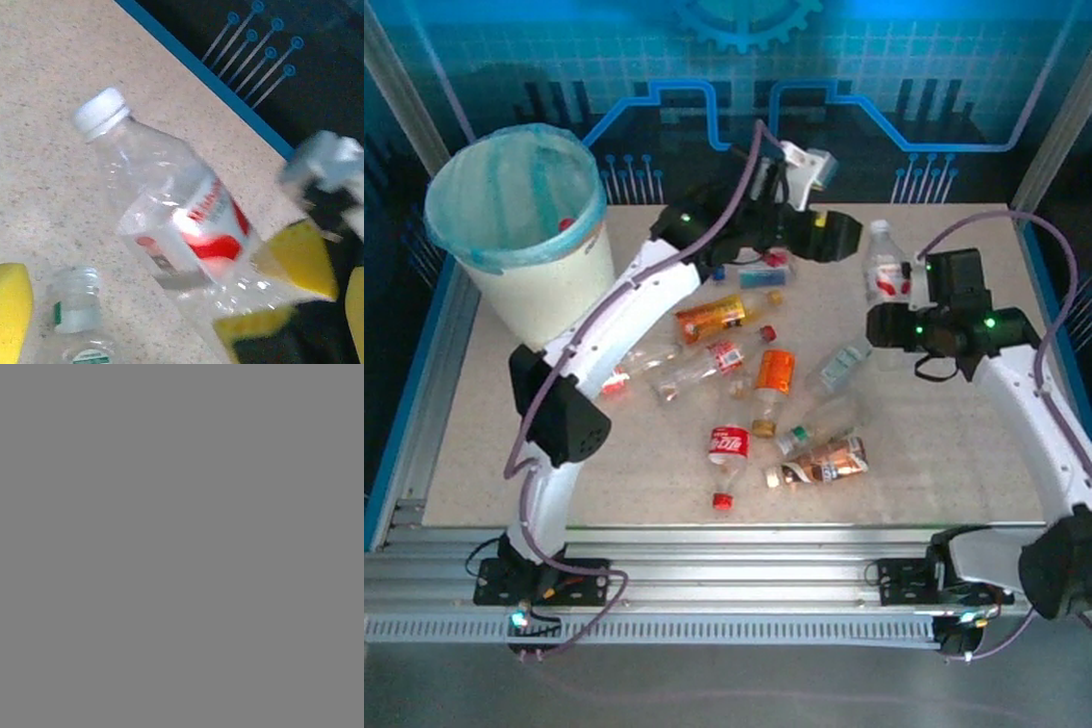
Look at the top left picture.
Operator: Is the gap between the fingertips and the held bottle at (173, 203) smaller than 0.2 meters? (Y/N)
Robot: Y
